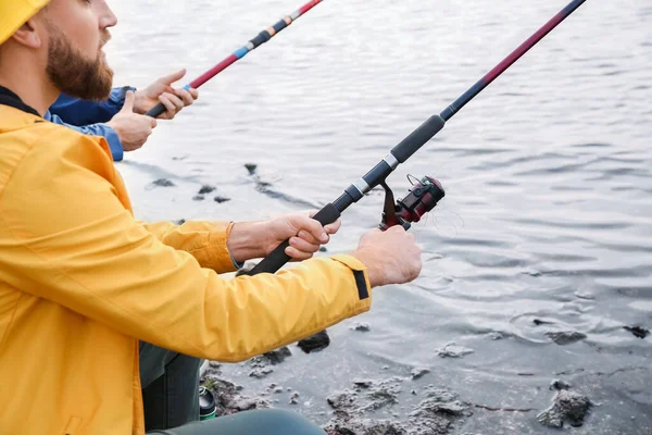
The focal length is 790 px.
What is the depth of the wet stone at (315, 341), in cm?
482.0
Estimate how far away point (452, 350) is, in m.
4.695
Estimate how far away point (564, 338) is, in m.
4.727
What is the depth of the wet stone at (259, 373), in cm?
452.7
